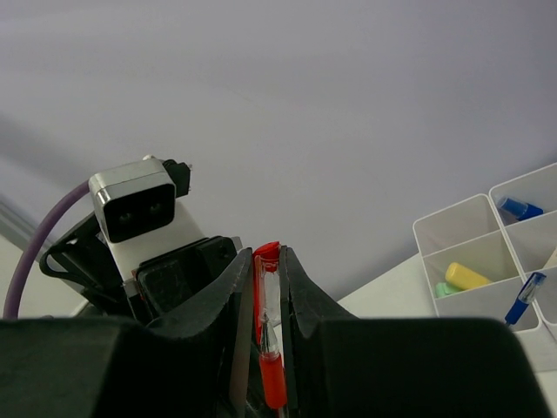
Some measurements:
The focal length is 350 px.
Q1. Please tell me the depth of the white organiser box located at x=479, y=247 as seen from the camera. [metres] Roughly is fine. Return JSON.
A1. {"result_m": 0.39}

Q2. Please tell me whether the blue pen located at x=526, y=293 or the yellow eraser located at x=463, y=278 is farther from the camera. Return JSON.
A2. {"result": "yellow eraser"}

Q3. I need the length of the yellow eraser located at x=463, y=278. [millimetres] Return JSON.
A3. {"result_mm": 39}

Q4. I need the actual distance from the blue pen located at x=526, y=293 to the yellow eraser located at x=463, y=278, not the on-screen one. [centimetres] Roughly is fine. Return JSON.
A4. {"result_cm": 6}

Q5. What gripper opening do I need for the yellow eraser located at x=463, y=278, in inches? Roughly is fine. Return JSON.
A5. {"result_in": 1}

